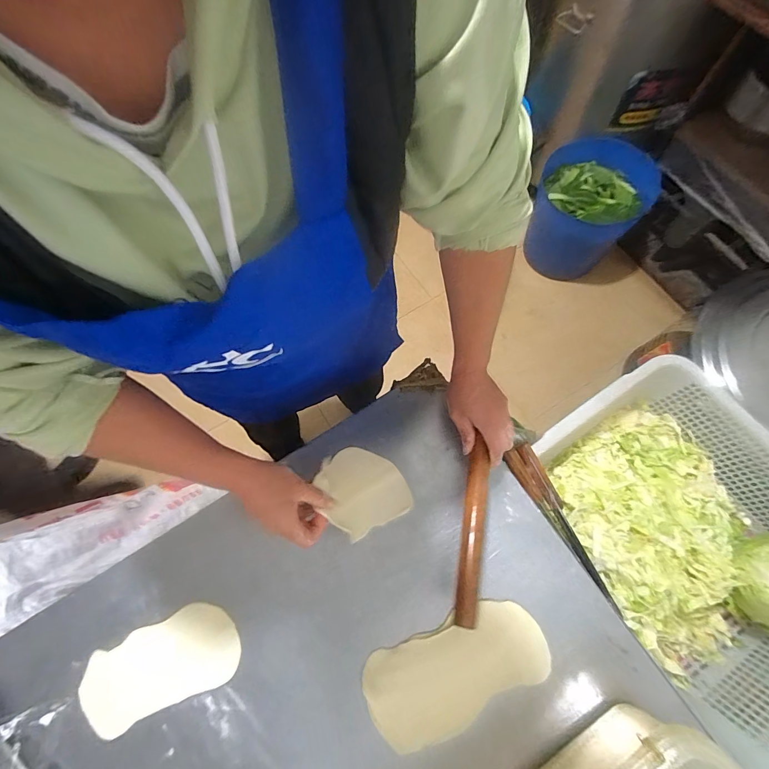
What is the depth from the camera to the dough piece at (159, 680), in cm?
48.9
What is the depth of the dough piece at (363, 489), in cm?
53.4
